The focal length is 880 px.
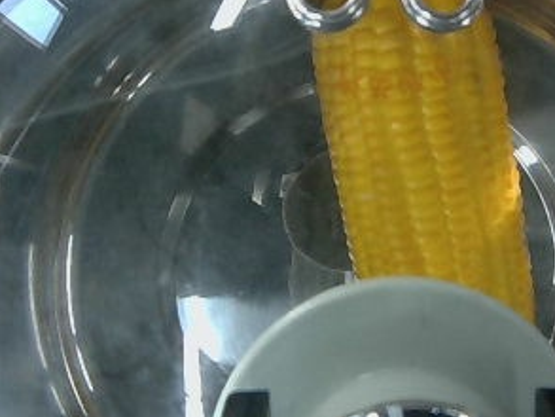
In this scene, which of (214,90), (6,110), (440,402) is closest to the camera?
(440,402)

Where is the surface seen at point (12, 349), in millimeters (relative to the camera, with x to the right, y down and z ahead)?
(-67, 35, 234)

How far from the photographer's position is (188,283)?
0.935 feet

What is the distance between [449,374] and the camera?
15.1 centimetres

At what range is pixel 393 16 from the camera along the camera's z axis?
211mm

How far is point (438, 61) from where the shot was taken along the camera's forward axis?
214 mm

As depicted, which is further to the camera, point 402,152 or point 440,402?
point 402,152

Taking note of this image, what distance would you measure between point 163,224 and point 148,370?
4.5 centimetres

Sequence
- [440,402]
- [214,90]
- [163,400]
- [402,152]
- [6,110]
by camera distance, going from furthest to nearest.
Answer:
[163,400] → [214,90] → [402,152] → [6,110] → [440,402]

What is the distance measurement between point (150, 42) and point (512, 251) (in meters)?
0.11

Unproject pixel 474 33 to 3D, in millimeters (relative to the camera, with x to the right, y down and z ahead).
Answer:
(50, -44, 215)

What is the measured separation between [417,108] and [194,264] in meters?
0.10

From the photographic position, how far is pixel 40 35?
199 millimetres

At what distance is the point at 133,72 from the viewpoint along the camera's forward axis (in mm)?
231

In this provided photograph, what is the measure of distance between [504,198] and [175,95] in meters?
0.10

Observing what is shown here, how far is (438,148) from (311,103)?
0.07m

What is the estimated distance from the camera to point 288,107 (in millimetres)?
276

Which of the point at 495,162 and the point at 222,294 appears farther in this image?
the point at 222,294

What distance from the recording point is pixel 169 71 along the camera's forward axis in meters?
0.24

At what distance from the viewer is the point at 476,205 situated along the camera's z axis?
0.23m

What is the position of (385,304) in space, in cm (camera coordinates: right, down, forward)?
(1.9, 1.7, 15.9)

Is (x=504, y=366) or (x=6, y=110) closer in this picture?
(x=504, y=366)

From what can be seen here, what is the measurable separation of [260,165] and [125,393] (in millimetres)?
79
